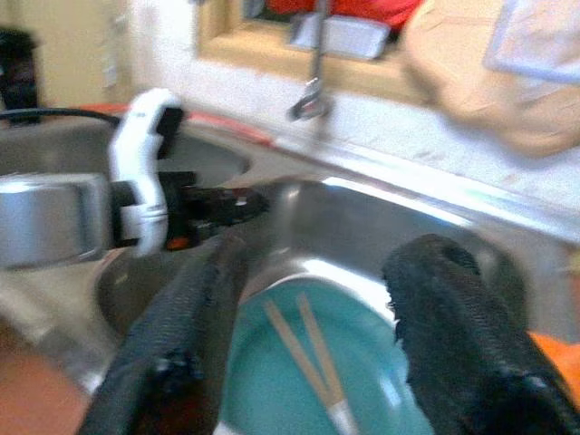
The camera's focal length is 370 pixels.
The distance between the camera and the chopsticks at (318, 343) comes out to 0.382 m.
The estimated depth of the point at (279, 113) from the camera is 0.678 m.
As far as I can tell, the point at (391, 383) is 0.371 m from the camera.
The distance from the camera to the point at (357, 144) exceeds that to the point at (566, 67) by 0.215 m.
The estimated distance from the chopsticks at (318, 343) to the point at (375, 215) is 0.214 m.
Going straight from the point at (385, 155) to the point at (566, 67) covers 0.250 m.
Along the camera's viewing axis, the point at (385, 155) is 0.587 m out.
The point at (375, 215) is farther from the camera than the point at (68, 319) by 0.260 m.
